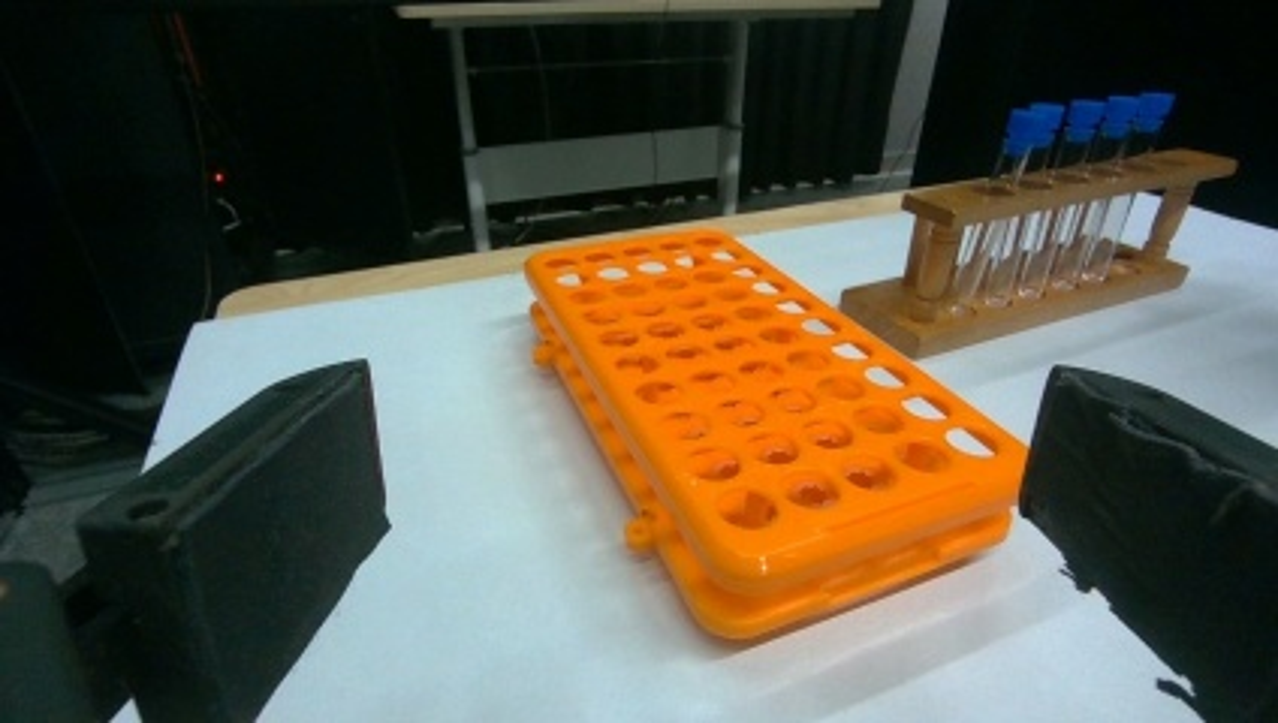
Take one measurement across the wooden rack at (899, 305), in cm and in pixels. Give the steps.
Physical span: about 23.6 cm
Opposite edges: (841, 295), (1188, 202)
Span in the image = sqrt((1188 - 841)^2 + (295 - 202)^2) = 359 px
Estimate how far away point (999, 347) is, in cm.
37.7
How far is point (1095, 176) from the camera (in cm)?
37.6
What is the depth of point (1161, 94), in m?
0.373
